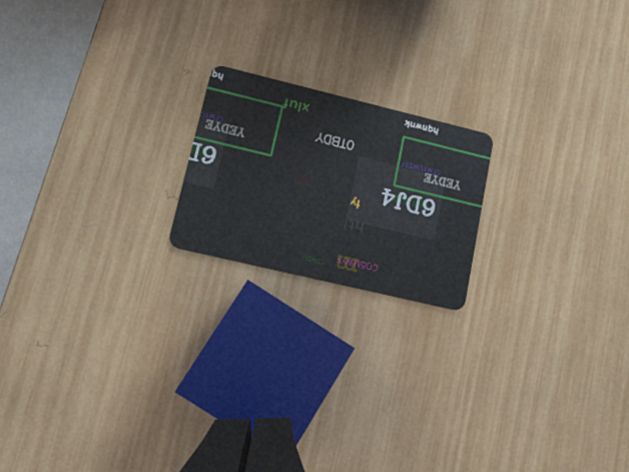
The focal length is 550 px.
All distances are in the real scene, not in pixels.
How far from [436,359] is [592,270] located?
56mm

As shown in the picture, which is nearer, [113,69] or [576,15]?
[113,69]

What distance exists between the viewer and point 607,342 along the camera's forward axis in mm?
165

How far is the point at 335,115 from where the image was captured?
161 mm

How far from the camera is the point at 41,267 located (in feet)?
0.483

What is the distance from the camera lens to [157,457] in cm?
14.6

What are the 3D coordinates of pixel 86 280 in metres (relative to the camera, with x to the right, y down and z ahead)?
(-0.061, 0.012, 0.148)

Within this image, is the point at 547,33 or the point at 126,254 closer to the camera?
the point at 126,254

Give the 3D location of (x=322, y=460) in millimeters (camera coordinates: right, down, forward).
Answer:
(2, 61, 151)

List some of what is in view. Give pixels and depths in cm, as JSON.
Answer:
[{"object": "block", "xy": [264, 363], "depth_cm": 12.3}, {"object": "card", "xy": [333, 189], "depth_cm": 15.9}]

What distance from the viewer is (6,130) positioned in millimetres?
149

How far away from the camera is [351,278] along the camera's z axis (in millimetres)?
157

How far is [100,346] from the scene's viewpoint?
0.147m

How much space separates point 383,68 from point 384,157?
28 millimetres

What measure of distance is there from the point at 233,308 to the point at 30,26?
100 millimetres

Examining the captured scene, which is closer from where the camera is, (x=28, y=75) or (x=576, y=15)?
(x=28, y=75)

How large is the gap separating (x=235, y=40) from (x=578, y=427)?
150 mm

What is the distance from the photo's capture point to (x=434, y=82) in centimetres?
16.7
